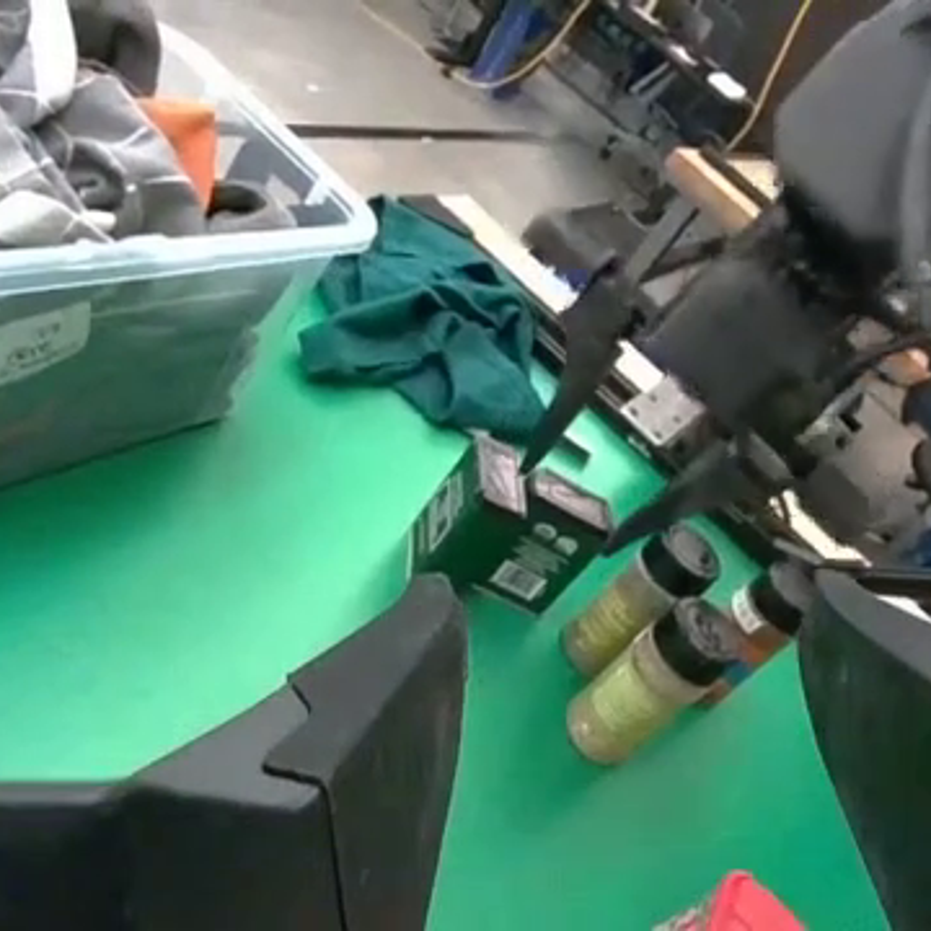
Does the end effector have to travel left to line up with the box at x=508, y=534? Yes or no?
yes
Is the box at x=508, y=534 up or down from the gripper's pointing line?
down
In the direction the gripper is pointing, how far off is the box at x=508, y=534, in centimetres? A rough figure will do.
34 cm
